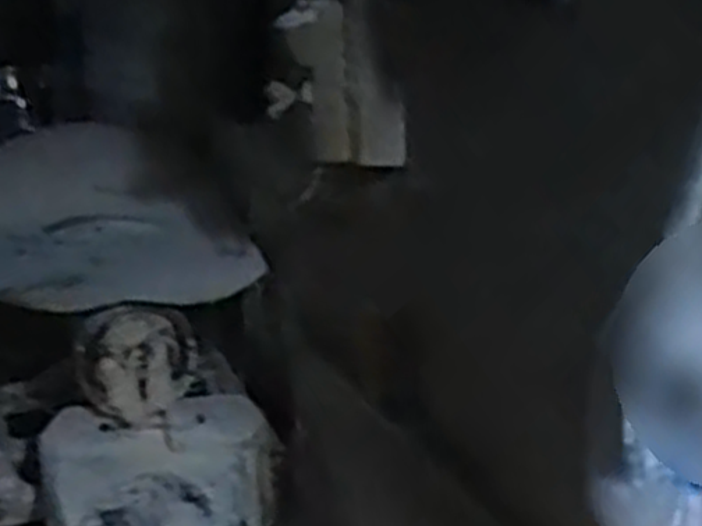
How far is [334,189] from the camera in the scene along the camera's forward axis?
902mm

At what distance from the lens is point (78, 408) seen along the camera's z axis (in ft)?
3.701

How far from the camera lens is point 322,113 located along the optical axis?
85.5 centimetres

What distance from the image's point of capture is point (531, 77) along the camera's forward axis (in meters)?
0.747

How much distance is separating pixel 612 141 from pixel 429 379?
26.0cm

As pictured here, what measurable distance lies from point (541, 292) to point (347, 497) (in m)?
0.313

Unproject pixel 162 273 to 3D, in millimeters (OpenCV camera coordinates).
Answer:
(-198, 11, 1154)

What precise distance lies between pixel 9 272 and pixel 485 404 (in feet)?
1.919

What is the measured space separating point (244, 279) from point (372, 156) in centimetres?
34.5

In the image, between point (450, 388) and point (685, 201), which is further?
point (450, 388)

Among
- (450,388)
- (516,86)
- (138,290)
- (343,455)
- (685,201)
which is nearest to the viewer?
(685,201)

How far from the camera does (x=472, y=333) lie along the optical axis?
86.4cm

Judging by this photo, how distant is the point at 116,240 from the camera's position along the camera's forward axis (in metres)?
1.302

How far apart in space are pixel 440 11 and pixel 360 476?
44.0 cm

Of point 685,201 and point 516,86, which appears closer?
point 685,201

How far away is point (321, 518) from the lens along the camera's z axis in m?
1.055

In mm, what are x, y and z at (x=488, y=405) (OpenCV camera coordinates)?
(108, 113, 848)

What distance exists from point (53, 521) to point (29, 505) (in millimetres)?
45

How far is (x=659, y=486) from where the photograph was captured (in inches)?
18.25

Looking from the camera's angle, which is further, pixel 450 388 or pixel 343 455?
pixel 343 455

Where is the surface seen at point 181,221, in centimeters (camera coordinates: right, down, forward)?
(-19.8, -4.8, 128.9)

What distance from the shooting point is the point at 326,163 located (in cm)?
87.8

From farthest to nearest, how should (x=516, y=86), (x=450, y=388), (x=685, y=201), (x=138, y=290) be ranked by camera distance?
1. (x=138, y=290)
2. (x=450, y=388)
3. (x=516, y=86)
4. (x=685, y=201)
